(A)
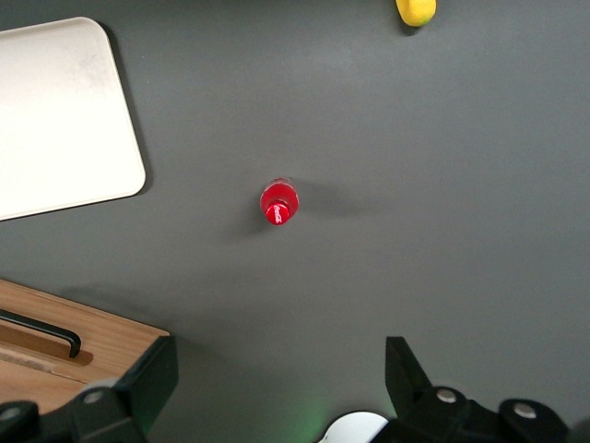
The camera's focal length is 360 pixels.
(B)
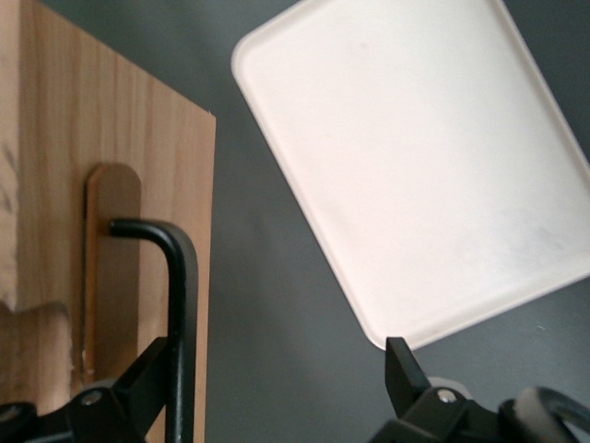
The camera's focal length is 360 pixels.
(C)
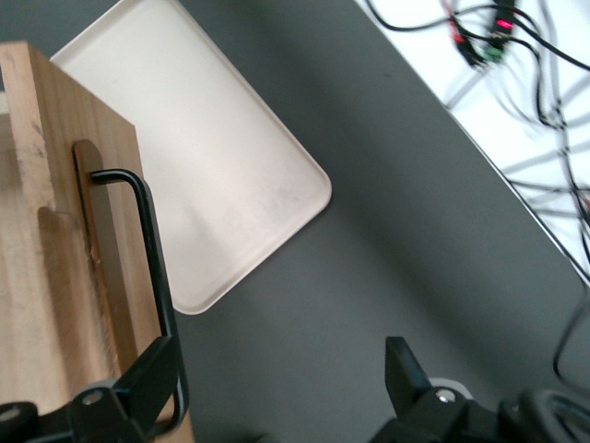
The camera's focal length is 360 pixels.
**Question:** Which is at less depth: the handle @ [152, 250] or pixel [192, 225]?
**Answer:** the handle @ [152, 250]

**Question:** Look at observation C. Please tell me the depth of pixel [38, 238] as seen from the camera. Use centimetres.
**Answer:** 15.1 centimetres

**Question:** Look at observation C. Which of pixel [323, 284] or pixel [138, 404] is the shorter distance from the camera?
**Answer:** pixel [138, 404]

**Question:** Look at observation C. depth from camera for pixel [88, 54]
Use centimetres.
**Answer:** 47.4 centimetres

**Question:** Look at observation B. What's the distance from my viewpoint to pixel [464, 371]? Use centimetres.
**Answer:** 38.5 centimetres

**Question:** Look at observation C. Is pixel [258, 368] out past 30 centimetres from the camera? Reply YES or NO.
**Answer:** YES

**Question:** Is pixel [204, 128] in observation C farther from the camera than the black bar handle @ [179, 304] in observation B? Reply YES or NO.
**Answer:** YES

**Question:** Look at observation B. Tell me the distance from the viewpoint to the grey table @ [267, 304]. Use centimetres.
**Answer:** 41.5 centimetres

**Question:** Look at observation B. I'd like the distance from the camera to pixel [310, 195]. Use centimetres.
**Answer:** 39.7 centimetres

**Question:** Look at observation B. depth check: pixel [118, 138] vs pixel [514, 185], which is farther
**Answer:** pixel [514, 185]

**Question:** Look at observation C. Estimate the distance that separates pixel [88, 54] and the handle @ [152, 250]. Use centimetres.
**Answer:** 41.6 centimetres

